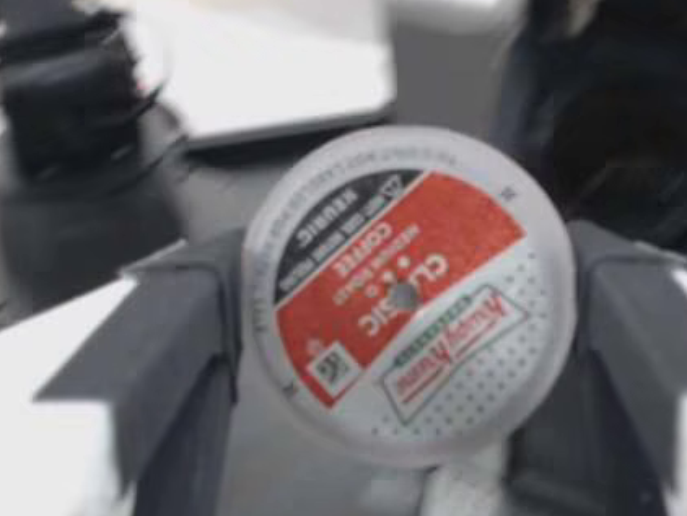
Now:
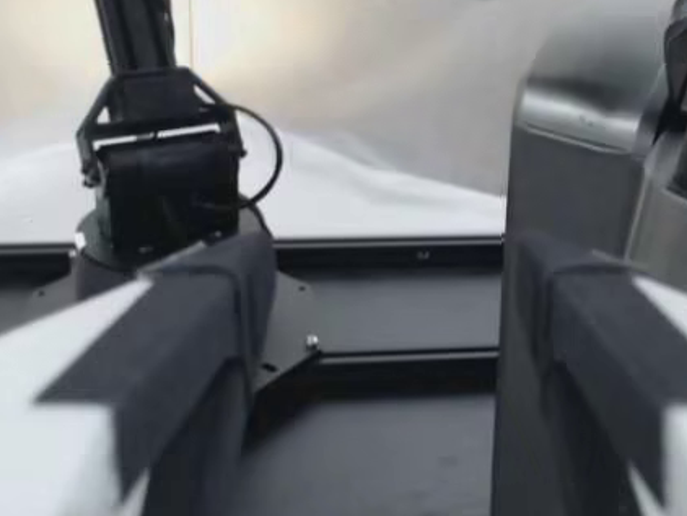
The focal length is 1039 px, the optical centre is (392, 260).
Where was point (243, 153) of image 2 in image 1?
[132, 63]
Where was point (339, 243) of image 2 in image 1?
[258, 135]
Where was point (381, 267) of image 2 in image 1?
[305, 155]
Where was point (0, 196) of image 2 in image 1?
out of view
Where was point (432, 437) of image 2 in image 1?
hidden
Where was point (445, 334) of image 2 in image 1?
hidden
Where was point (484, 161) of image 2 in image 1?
hidden
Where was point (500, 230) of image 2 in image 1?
hidden
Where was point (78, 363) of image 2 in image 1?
on the gripper
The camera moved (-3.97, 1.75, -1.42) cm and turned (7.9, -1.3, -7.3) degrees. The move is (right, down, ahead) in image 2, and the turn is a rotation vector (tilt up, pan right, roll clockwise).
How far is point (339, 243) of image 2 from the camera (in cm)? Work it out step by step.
In image 1: (258, 135)
Lens distortion: small
Without the rotation = (258, 135) rotated by (-7.9, 1.3, 7.3) degrees = (291, 264)
Shift in x = 291 − 339 = -48 px
Pixels from centre = 291 − 392 = -101 px
Depth = (focal length × move right − pixels from centre × move ahead) ÷ shift = (1039 × (-3.97) − (-101) × (-1.42)) ÷ (-48) = (-4124.83 − 143.42) ÷ (-48) = -4268.25 ÷ (-48) = 88.9 cm
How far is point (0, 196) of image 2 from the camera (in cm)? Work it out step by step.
In image 1: out of view, so can't triangulate
Depth by eye ≈ 93.6 cm
